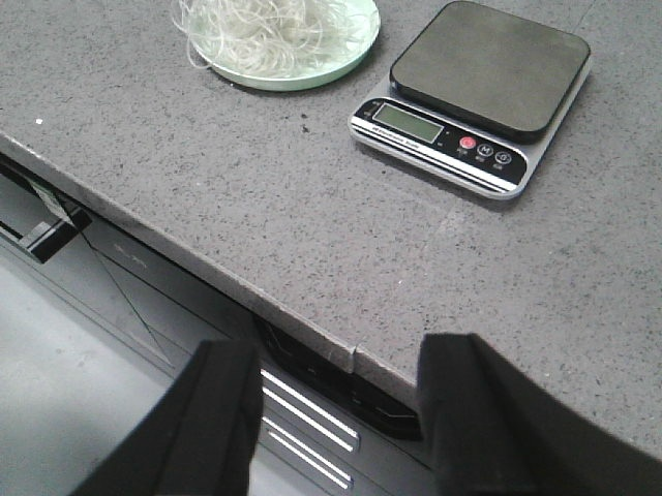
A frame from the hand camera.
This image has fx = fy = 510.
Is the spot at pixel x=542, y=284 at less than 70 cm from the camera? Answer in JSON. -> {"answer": true}
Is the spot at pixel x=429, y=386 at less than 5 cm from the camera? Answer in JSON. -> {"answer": false}
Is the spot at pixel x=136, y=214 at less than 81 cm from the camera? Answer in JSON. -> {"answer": true}
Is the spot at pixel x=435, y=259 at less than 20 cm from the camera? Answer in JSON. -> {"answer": false}
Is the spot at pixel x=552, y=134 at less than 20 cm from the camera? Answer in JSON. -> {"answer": false}
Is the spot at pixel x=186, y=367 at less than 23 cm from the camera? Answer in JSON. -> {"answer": true}
